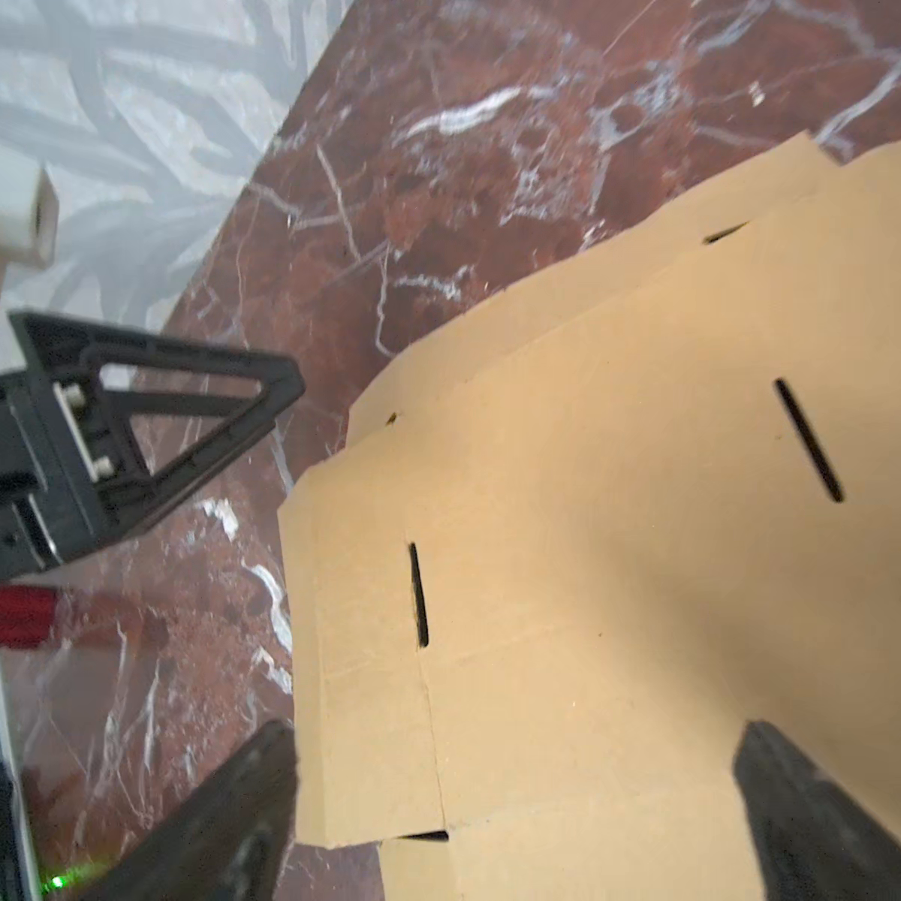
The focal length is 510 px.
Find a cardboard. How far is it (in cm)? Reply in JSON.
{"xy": [776, 176], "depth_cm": 20.2}
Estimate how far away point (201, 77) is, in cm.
45.8
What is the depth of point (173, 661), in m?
0.309
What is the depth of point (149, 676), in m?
0.316
